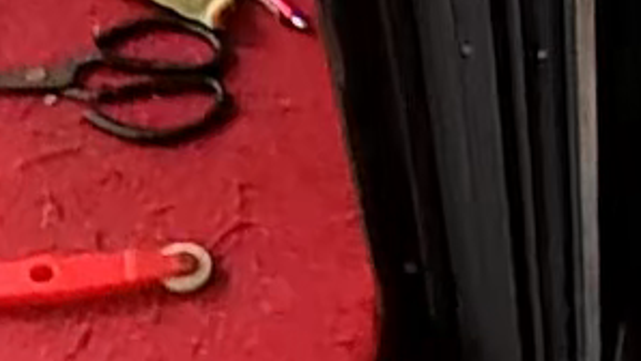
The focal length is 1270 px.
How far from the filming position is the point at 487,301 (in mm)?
811

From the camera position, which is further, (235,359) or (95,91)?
(95,91)

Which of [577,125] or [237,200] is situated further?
[237,200]

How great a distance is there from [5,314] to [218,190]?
0.157 m

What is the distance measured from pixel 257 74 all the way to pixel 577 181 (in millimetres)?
274

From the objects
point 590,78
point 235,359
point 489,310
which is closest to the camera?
point 590,78

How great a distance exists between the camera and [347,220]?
31.29 inches

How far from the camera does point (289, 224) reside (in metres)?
0.797

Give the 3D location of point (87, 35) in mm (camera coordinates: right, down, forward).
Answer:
(-172, -107, 923)

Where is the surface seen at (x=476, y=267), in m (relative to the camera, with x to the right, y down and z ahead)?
(0.095, 0.053, 0.781)

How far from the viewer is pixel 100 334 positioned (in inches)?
29.12

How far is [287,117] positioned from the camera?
871mm

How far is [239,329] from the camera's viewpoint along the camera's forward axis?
747mm

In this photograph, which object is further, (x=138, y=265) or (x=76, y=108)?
(x=76, y=108)

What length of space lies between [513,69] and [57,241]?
1.095ft

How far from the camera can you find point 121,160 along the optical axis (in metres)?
0.829

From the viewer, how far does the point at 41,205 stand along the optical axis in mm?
818

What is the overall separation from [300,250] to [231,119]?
0.127 m

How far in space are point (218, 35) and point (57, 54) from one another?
11.8cm

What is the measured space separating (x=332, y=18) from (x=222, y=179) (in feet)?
0.694

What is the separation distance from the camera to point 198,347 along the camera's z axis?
0.738 m

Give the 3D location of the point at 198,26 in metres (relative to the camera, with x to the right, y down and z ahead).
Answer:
(-0.090, -0.114, 0.929)

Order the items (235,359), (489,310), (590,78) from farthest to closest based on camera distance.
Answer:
(489,310)
(235,359)
(590,78)
